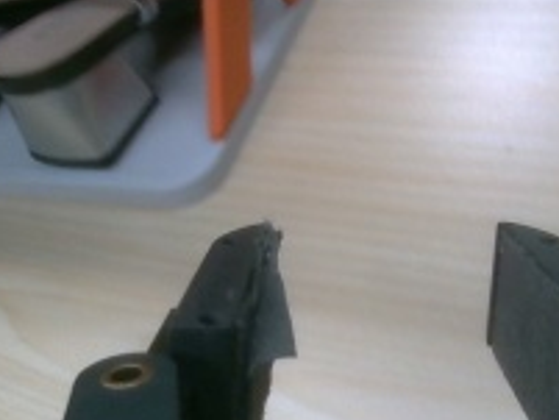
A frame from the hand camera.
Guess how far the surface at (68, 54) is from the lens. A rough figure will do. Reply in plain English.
Measured from the camera, the surface at (68, 54) is 0.26 m away.

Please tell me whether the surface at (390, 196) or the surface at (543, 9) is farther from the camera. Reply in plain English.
Of the surface at (390, 196) and the surface at (543, 9), the one with the larger depth is the surface at (543, 9).

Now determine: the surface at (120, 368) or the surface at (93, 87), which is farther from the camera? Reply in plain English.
Of the surface at (120, 368) and the surface at (93, 87), the one sitting further away is the surface at (93, 87).

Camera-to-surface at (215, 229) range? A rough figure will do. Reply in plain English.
The surface at (215, 229) lies at roughly 0.26 m from the camera.

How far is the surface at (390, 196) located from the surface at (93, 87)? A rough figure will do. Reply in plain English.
As the crow flies, the surface at (390, 196) to the surface at (93, 87) is 0.14 m.

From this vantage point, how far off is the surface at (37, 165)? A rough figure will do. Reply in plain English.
In this image, the depth of the surface at (37, 165) is roughly 0.30 m.

